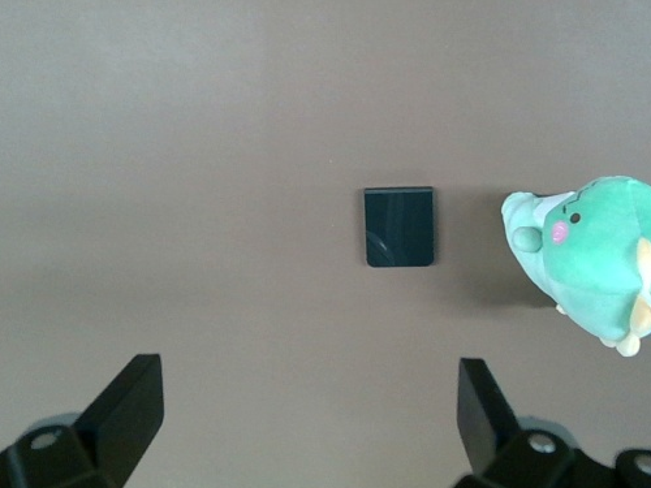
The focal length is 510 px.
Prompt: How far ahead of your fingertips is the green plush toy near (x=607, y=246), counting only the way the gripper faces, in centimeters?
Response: About 18.7 cm along the axis.

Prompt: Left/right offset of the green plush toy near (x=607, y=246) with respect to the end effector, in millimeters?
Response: 194 mm to the right to line up with the green plush toy near (x=607, y=246).

